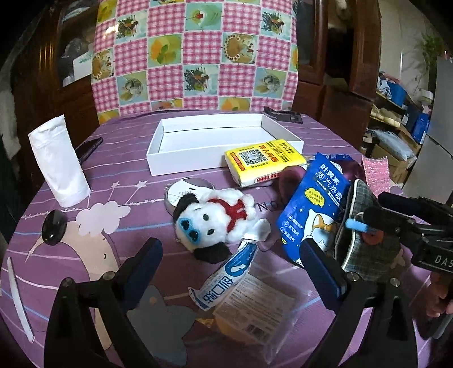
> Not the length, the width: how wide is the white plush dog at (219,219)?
~7.6 cm
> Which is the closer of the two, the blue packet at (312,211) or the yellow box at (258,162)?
the blue packet
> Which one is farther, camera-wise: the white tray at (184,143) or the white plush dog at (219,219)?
the white tray
